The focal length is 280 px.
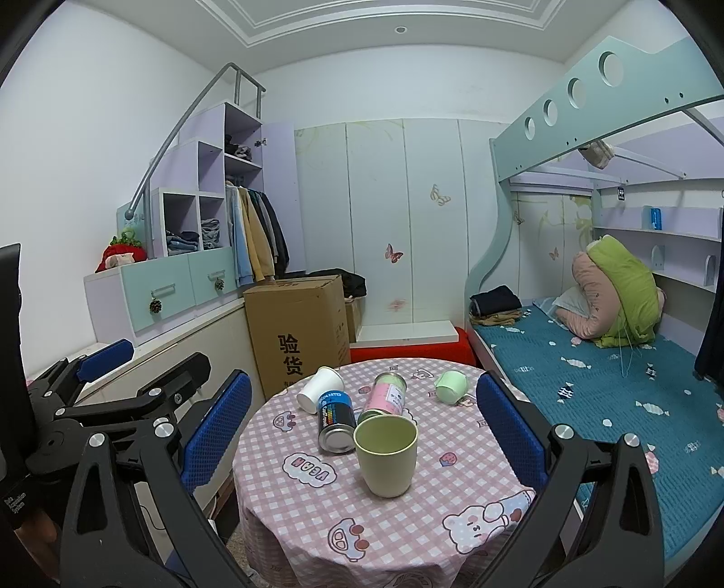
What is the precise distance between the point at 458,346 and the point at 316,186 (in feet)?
4.67

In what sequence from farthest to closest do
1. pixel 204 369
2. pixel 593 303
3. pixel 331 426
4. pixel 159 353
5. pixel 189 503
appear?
pixel 593 303
pixel 159 353
pixel 331 426
pixel 204 369
pixel 189 503

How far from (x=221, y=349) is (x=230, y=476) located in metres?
0.63

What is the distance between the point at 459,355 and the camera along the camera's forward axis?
1581mm

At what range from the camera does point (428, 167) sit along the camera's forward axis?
5.690 feet

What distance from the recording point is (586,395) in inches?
30.17

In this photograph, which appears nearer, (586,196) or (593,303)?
(593,303)

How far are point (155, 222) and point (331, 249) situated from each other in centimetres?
121.8

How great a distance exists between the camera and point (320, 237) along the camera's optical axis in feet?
6.31

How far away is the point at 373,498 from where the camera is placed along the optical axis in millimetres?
310

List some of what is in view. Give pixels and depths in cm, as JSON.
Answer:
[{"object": "white paper cup", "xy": [320, 389], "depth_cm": 53.3}, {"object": "pink checked cloth", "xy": [317, 498], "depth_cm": 31.3}, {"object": "pale green cup", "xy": [386, 455], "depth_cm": 27.6}, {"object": "mint green cup", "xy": [450, 386], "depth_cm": 49.7}]

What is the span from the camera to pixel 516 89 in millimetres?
1494

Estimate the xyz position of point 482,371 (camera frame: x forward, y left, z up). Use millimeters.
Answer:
(611, -291, -186)

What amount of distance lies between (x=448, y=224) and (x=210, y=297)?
5.023 ft

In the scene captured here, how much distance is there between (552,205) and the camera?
1640 millimetres

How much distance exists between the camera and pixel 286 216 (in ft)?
6.05

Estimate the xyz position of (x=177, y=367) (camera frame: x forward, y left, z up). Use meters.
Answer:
(0.122, 0.098, -0.039)

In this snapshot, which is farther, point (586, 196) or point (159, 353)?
point (586, 196)
